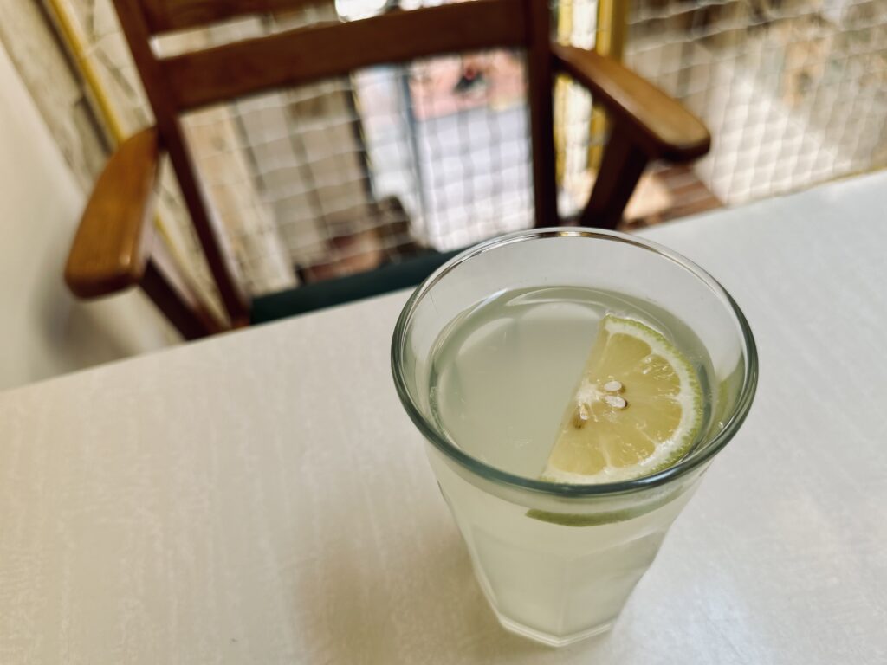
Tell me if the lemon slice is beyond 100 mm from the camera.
yes
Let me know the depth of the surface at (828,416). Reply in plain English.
I'd say 354 mm.
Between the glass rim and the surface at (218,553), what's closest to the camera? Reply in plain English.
Should be the glass rim.
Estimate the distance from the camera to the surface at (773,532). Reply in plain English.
325 mm from the camera.
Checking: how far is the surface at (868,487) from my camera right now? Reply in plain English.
333 mm.
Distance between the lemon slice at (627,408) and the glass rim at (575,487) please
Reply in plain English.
Around 46 mm, point to point.
